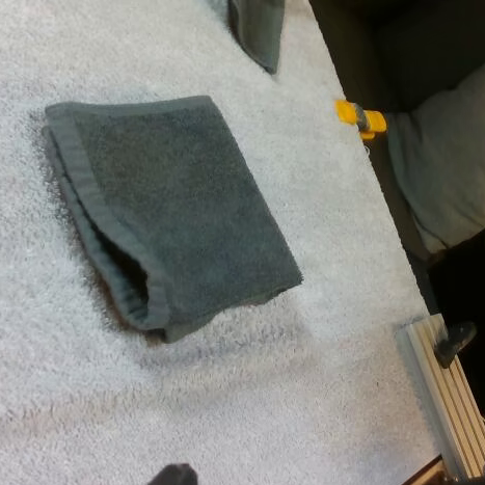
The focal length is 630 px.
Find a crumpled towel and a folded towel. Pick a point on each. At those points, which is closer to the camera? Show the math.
Crumpled towel: at (254, 31), depth ≈ 56.6 cm
Folded towel: at (171, 208), depth ≈ 41.1 cm
Depths: 41.1 < 56.6
Closer to the camera: folded towel
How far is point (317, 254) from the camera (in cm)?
54.0
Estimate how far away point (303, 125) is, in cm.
59.4
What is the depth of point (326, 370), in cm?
49.7
